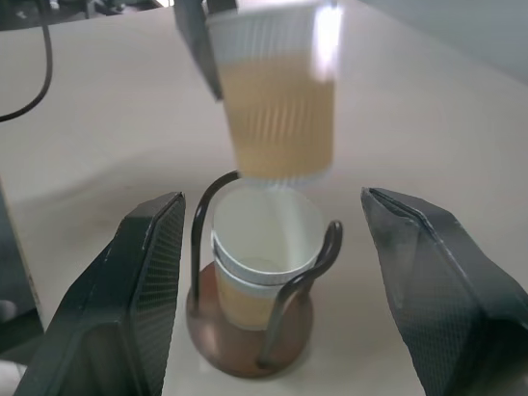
real length of the cup near (276, 52) ... 9 cm
the cup near (276, 52) width, estimated ... 5 cm
estimated depth of the cup near (276, 52) ... 17 cm
